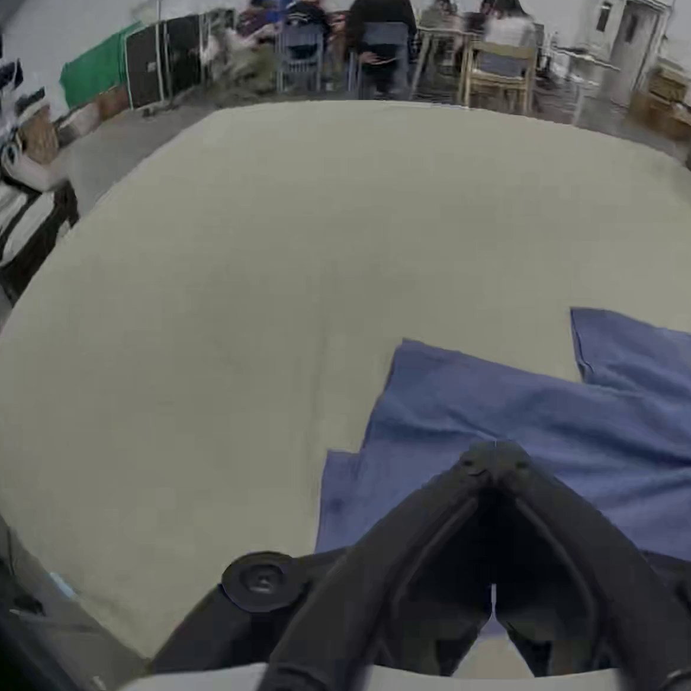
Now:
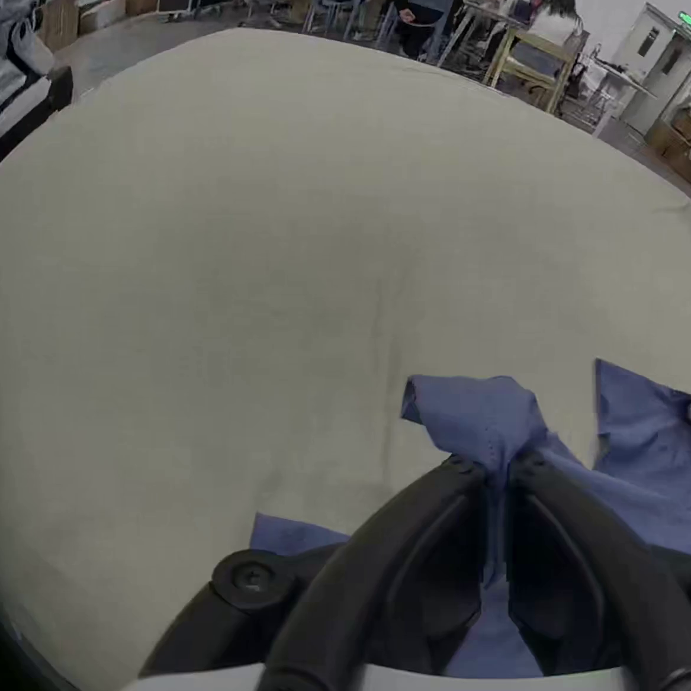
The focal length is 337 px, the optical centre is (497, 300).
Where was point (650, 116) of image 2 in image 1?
[625, 87]
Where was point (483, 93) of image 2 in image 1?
[455, 113]
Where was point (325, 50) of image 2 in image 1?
[307, 112]
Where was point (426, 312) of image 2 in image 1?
[439, 294]
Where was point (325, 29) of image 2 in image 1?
[297, 88]
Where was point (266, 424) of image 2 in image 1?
[335, 389]
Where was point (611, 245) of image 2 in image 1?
[589, 214]
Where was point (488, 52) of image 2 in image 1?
[455, 69]
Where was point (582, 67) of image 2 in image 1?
[547, 58]
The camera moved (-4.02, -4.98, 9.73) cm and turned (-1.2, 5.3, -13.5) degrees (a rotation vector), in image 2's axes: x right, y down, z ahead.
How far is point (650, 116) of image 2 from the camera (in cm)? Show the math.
In image 1: (625, 87)
Lens distortion: too large to triangulate
Depth by eye ≈ 540.6 cm
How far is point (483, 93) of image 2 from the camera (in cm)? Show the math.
In image 1: (455, 113)
Lens distortion: too large to triangulate
Depth by eye ≈ 92.5 cm
